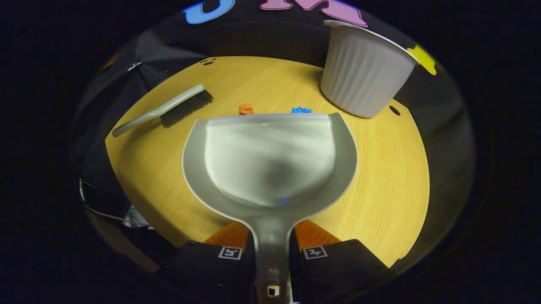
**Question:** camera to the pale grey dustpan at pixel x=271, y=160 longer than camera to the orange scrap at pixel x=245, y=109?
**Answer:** no

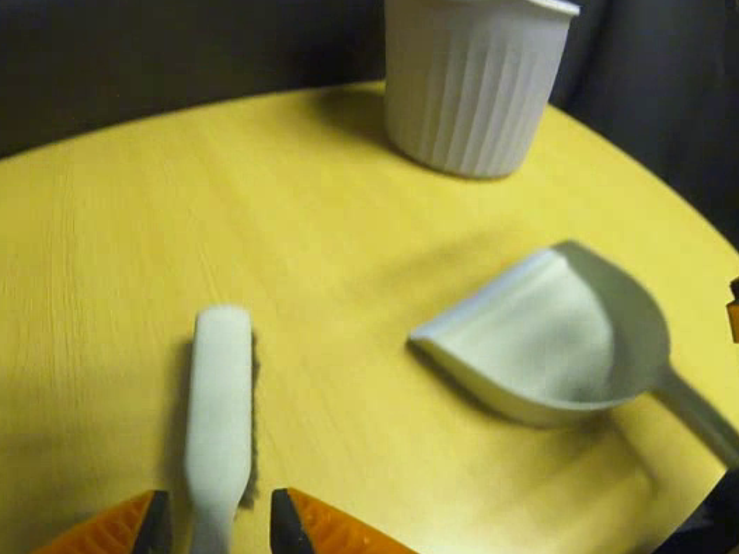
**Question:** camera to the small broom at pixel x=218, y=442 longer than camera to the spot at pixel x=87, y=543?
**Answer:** yes

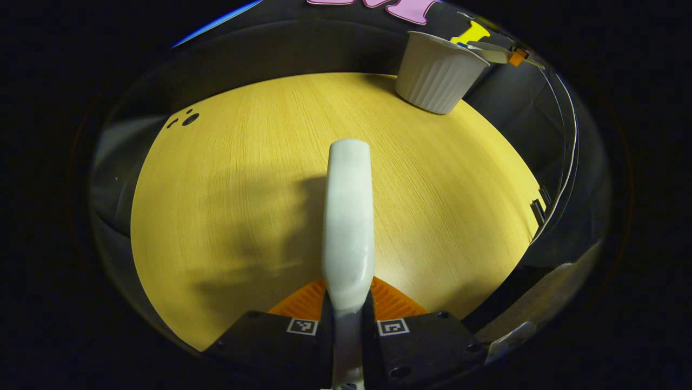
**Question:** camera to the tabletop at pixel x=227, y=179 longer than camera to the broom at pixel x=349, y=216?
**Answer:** yes

